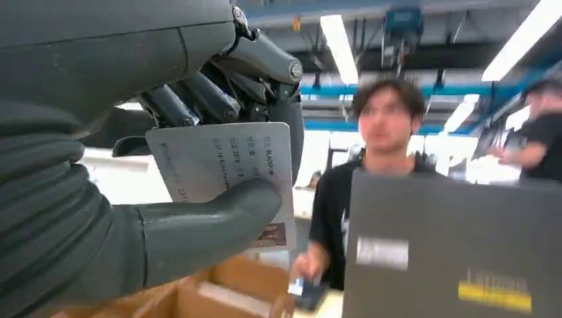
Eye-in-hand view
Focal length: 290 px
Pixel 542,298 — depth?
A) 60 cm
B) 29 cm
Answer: B) 29 cm
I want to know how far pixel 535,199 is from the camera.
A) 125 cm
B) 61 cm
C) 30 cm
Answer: C) 30 cm
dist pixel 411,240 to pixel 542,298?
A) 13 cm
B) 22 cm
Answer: A) 13 cm
